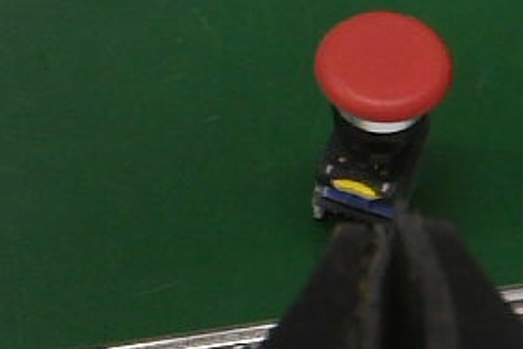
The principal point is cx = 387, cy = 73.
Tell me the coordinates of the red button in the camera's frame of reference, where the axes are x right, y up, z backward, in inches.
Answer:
[0.0, 0.1, -9.6]
